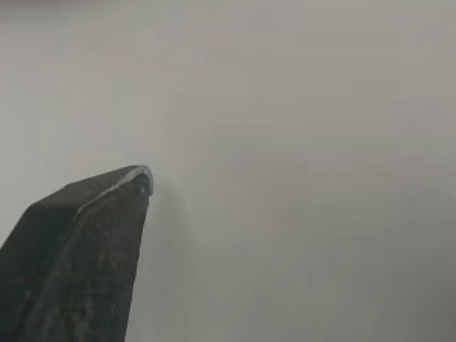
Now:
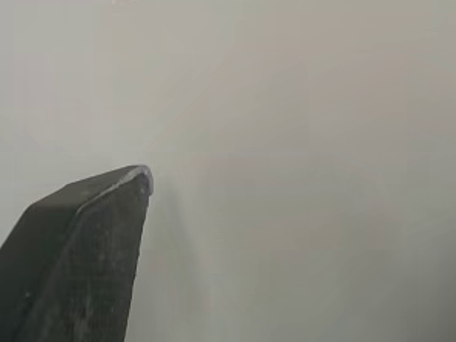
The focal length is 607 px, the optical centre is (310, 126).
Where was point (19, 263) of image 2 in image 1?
on the gripper
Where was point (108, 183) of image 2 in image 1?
on the gripper
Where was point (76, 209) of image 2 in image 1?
on the gripper
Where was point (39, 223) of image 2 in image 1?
on the gripper
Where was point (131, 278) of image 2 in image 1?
on the gripper
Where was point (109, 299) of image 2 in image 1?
on the gripper
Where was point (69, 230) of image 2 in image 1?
on the gripper
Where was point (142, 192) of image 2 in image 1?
on the gripper
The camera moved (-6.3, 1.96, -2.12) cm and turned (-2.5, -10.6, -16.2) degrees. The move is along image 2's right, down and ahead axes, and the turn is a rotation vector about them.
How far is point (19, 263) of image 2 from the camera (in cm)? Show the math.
In image 1: it moves with the camera, so can't triangulate
Depth by eye ≈ 6.4 cm
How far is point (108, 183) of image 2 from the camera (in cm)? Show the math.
In image 1: it moves with the camera, so can't triangulate
Depth by eye ≈ 8.7 cm
